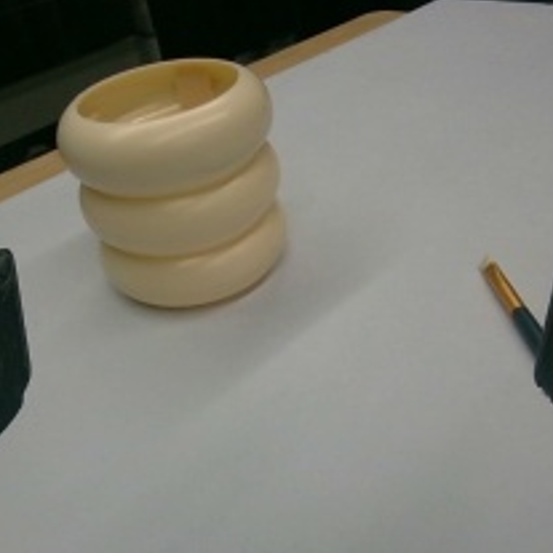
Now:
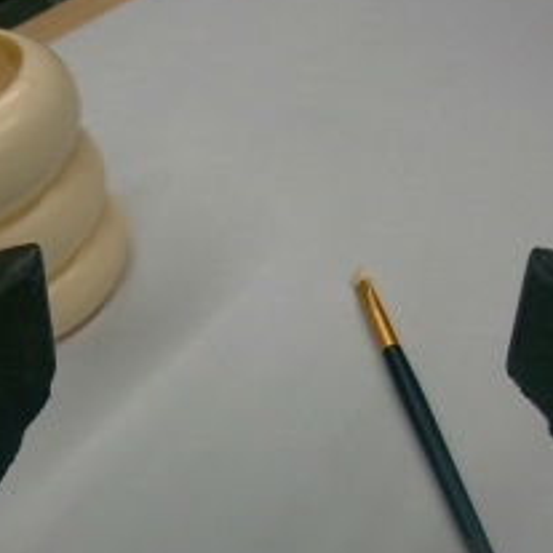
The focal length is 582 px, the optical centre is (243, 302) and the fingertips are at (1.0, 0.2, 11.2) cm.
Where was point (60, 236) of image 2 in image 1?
[241, 213]
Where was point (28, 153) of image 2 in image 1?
[235, 139]
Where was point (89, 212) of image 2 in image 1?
[259, 205]
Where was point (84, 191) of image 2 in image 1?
[261, 186]
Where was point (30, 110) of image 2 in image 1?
[241, 108]
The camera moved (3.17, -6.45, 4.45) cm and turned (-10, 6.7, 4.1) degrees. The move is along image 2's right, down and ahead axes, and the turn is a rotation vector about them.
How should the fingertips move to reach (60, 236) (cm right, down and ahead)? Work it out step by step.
Same point in image 1: (241, 213)
Lens distortion: small
Corrected for the turn = (241, 213) rotated by (10, -6.7, -4.1) degrees = (160, 107)
Parallax in y = 107 - 236 = -129 px
Pixels from centre = 107 - 302 = -195 px
Depth = (focal length · move down - pixels from centre · move ahead) / parallax = (582 · (-6.45) - (-195) · 4.45) / (-129) = (-3753.9 - (-867.75)) / (-129) = -2886.15 / (-129) = 22.4 cm
Right of the camera = (x - centre x) · depth / focal length = (60 - 243) · 22.4 / 582 = -7.0 cm
Down from the camera = (y - centre y) · depth / focal length = (236 - 302) · 22.4 / 582 = -2.5 cm
Offset = (right, down, depth) - fingertips = (-7.0, -2.5, 22.4) - (1.0, 0.2, 11.2) = (-8.0, -2.7, 11.2) cm
Would closing now pinch that exact spot? no
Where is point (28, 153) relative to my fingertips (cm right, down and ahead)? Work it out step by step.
Same point in image 1: (235, 139)
Lens distortion: small
Corrected for the turn = (235, 139) rotated by (10, -6.7, -4.1) degrees = (147, 24)
Parallax in y = 24 - 153 = -129 px
Pixels from centre = 24 - 302 = -278 px
Depth = (focal length · move down - pixels from centre · move ahead) / parallax = (582 · (-6.45) - (-278) · 4.45) / (-129) = (-3753.9 - (-1237.1)) / (-129) = -2516.8 / (-129) = 19.5 cm
Right of the camera = (x - centre x) · depth / focal length = (28 - 243) · 19.5 / 582 = -7.2 cm
Down from the camera = (y - centre y) · depth / focal length = (153 - 302) · 19.5 / 582 = -5.0 cm
Offset = (right, down, depth) - fingertips = (-7.2, -5.0, 19.5) - (1.0, 0.2, 11.2) = (-8.2, -5.2, 8.3) cm
Would closing now pinch that exact spot? no
